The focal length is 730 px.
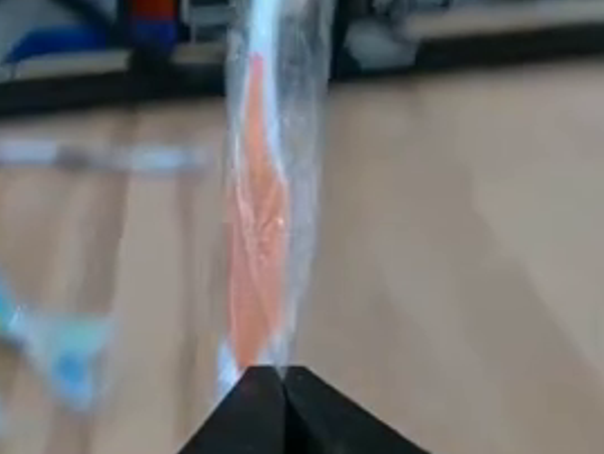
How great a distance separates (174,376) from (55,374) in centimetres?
6.4

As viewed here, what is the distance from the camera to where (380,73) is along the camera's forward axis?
0.70 m

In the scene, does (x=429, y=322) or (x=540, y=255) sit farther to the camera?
(x=540, y=255)

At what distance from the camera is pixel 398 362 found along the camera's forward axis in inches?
14.52

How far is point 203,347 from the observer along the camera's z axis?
380 millimetres

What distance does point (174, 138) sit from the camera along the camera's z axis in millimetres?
609

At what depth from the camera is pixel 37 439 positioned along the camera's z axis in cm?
32.3

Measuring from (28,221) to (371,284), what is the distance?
0.813ft

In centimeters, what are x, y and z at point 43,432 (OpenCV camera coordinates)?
(-12.3, 9.8, 32.6)

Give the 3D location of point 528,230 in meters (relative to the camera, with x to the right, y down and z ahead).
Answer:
(0.138, 0.003, 0.471)

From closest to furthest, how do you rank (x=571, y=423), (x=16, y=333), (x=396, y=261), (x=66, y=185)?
(x=571, y=423)
(x=16, y=333)
(x=396, y=261)
(x=66, y=185)

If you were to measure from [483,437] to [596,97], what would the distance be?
40.8 centimetres

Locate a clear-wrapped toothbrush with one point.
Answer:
(263,156)

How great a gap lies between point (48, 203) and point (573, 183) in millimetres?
369

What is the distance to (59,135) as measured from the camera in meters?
0.62

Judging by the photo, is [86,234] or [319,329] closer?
[319,329]

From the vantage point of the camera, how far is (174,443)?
322 millimetres

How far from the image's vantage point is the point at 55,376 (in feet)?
1.18
